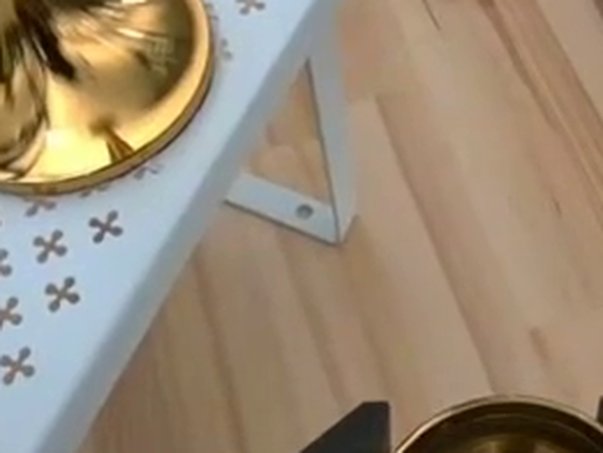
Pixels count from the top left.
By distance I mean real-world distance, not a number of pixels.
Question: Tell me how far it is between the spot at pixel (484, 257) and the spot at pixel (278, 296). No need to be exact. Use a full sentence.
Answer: From the spot at pixel (484, 257) to the spot at pixel (278, 296) it is 85 millimeters.

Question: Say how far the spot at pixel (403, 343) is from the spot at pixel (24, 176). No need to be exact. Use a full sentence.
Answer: The segment joining the spot at pixel (403, 343) and the spot at pixel (24, 176) has a length of 169 millimeters.

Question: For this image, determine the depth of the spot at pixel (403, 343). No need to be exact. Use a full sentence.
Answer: The spot at pixel (403, 343) appears at a camera distance of 291 millimeters.

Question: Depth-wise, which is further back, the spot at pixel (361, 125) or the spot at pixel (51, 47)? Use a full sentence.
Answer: Between the spot at pixel (361, 125) and the spot at pixel (51, 47), the greater distance from the camera belongs to the spot at pixel (361, 125).

